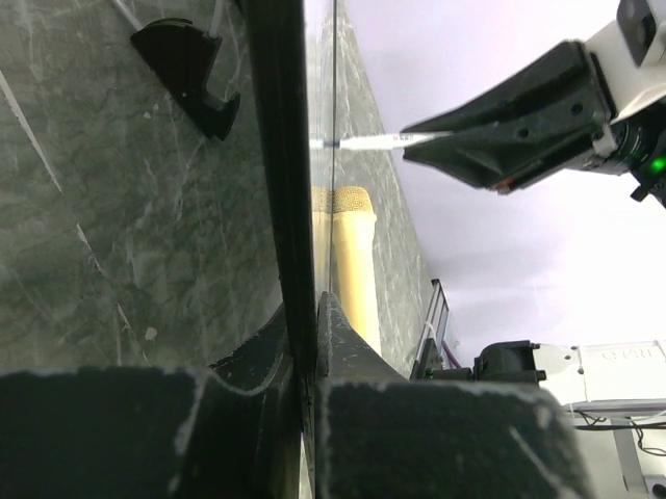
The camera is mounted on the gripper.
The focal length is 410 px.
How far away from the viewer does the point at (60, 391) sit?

That's 0.033 meters.

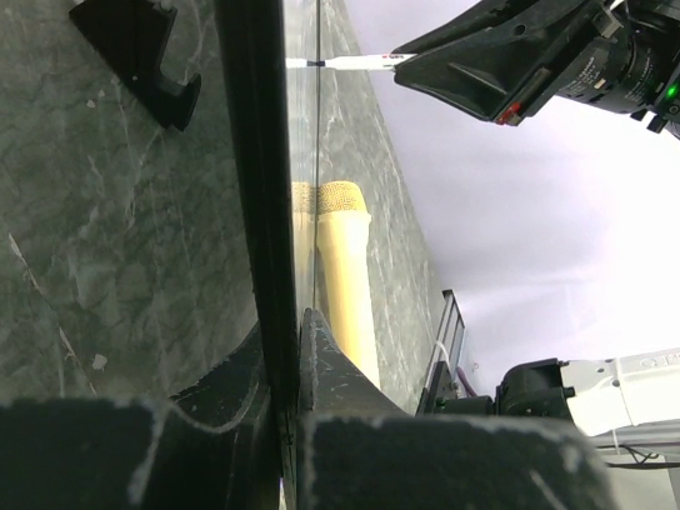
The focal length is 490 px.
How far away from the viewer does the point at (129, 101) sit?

That's 0.250 meters.

